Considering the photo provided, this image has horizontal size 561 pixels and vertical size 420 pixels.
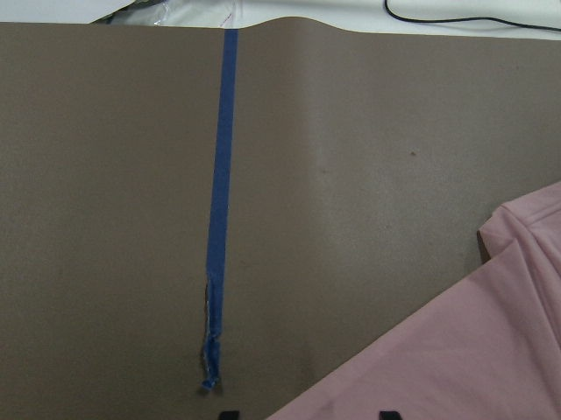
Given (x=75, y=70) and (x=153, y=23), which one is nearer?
(x=75, y=70)

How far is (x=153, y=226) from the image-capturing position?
23.0cm

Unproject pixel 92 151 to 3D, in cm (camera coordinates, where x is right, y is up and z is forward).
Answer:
(-11.7, 3.8, 25.3)

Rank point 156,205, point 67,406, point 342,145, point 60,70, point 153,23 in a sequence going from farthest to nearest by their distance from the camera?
point 153,23, point 60,70, point 342,145, point 156,205, point 67,406

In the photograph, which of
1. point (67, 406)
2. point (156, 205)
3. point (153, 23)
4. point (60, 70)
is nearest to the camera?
point (67, 406)

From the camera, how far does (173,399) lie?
18.8 centimetres

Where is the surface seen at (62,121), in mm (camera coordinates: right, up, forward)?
(-141, 59, 264)

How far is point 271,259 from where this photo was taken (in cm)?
22.3

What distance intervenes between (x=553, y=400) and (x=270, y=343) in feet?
0.454

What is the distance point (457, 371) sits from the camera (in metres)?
0.199

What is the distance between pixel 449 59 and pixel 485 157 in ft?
0.303

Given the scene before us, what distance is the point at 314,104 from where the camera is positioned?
27.9cm

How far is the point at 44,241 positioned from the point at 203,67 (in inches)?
6.18

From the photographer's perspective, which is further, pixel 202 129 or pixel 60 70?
pixel 60 70

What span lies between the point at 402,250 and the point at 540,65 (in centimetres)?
20.3

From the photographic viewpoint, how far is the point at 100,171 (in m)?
0.246

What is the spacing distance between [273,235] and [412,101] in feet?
0.469

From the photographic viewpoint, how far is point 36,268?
21.5 cm

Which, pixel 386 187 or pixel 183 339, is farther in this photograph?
pixel 386 187

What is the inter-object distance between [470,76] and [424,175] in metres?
0.102

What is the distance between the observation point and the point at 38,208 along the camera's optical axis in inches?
9.15

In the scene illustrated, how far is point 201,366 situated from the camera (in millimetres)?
195

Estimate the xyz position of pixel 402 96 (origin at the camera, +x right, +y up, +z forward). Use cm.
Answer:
(8.6, 8.2, 28.7)
